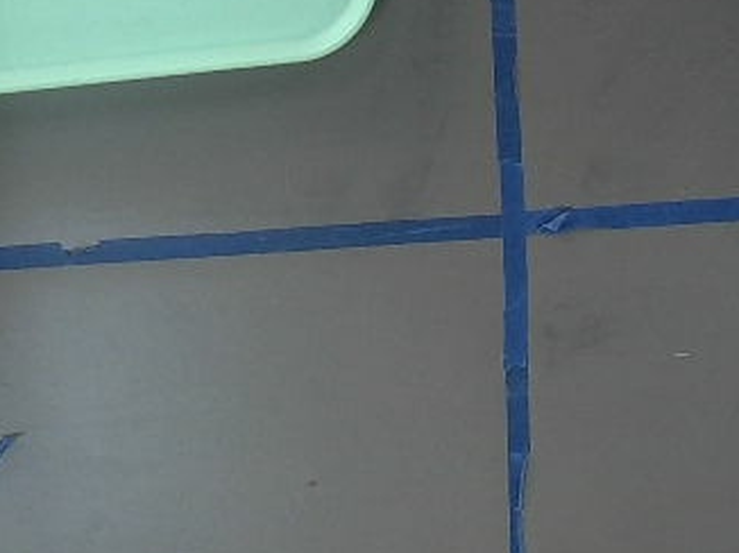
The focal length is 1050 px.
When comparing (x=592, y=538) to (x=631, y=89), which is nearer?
(x=631, y=89)

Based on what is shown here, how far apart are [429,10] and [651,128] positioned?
0.102 m

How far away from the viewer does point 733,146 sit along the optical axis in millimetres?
438

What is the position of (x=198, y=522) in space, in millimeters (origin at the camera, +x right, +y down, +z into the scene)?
(-76, 109, 462)

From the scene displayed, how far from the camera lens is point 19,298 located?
44.4 centimetres

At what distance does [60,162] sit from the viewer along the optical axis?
43.5 cm

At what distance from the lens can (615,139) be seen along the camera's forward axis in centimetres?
43.7

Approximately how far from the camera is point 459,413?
17.92 inches

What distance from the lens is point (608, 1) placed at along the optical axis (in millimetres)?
428

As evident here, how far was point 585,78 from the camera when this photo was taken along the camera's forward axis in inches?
17.02

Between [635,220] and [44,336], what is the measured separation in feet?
0.832

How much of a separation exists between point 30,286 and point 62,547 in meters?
0.117

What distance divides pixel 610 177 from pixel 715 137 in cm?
4.6

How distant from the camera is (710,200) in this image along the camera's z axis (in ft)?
1.448

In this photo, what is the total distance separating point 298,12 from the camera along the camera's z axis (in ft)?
1.393

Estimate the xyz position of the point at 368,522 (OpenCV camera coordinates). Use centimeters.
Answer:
(-0.1, 11.0, 46.3)

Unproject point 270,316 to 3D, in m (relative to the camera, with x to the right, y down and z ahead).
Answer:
(-0.042, 0.017, 0.447)

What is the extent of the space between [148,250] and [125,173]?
0.106ft

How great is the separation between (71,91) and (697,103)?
0.253 metres
